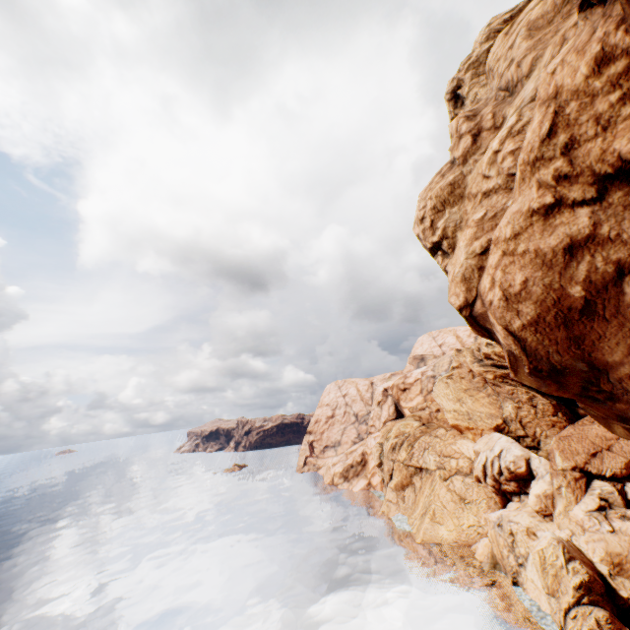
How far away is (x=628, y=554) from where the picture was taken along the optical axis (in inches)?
1062

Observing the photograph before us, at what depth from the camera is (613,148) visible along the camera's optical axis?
535 centimetres

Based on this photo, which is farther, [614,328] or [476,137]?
[476,137]

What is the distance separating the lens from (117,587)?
44969 millimetres

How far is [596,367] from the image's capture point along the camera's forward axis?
6266 mm

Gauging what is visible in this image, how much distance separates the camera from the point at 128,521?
73.2m

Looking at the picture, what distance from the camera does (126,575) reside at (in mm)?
48031

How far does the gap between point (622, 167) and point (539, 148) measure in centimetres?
152

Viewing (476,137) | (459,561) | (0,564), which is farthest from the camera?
(0,564)

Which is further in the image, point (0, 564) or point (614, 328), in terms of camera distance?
point (0, 564)

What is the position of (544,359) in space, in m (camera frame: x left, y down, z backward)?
(-4.97, 0.97, -6.82)

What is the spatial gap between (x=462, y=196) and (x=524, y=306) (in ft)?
17.9

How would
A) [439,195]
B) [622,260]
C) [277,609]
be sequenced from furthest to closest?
[277,609], [439,195], [622,260]

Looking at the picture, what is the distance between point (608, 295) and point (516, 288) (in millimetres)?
1528

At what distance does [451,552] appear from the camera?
43.2 meters

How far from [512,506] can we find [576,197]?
2042 inches

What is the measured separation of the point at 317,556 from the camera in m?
46.6

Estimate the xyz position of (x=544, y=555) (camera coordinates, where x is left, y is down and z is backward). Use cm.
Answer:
(-2006, 2100, -2748)

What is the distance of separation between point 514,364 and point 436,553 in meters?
49.1

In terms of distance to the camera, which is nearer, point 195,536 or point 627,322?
point 627,322

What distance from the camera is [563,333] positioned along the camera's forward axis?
21.1 feet

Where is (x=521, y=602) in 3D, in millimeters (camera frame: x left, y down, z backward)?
(-21114, 29479, -32250)

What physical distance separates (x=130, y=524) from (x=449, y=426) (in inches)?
2908
